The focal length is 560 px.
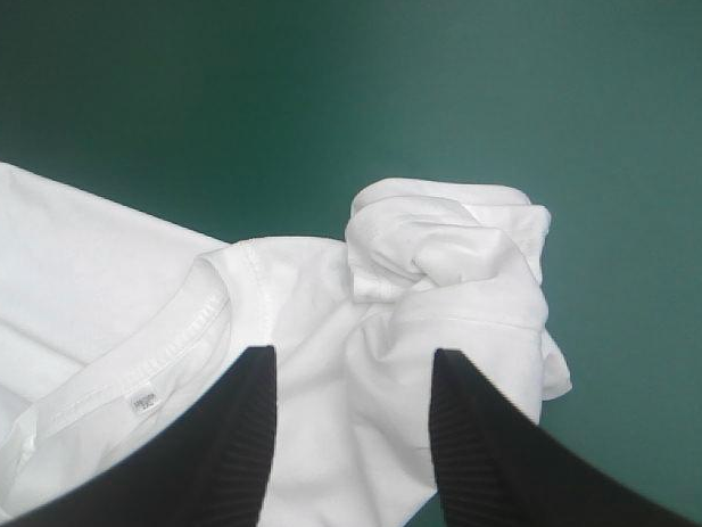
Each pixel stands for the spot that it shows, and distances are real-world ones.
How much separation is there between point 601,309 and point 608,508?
0.250 meters

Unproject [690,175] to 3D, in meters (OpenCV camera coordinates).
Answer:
(0.174, -0.045, 0.291)

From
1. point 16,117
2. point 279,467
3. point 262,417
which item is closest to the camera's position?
point 262,417

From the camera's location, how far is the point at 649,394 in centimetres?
28.8

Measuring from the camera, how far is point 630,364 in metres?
0.291

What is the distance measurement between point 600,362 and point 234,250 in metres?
0.204

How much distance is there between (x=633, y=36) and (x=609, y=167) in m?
0.072

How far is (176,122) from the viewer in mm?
358

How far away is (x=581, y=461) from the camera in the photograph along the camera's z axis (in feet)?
0.263

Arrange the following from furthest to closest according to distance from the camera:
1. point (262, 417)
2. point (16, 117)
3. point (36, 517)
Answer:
1. point (16, 117)
2. point (262, 417)
3. point (36, 517)

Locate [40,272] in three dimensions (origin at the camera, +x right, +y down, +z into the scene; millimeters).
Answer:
(-203, 6, 370)

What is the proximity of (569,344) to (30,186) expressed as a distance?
0.351m

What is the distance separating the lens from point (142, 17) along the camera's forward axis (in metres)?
0.368

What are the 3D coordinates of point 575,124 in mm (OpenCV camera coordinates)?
(122, -76, 305)

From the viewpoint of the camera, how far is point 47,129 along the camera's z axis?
1.240 ft

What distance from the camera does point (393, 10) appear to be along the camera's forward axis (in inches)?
13.04

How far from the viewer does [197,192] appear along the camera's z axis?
13.80 inches

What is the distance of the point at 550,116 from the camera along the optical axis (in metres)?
0.309

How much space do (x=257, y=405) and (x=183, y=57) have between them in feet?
1.039

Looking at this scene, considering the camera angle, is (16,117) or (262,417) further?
(16,117)

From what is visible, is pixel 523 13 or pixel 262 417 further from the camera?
pixel 523 13

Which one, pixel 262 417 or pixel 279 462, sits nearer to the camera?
pixel 262 417

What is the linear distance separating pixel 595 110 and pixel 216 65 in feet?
0.747
